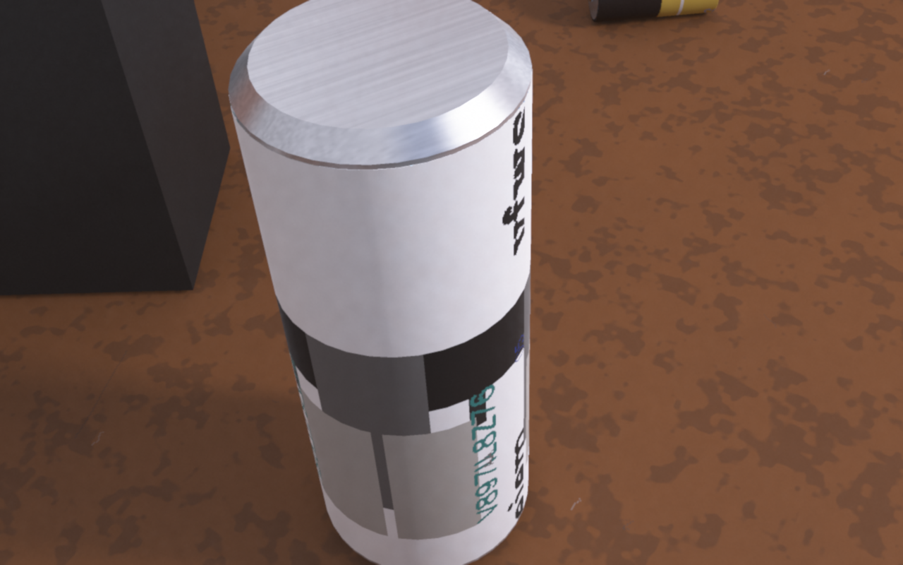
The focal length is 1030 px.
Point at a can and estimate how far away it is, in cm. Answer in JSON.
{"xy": [400, 260], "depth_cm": 17.6}
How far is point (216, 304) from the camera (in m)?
0.324
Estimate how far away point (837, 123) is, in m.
0.375
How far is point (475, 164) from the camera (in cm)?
16.8
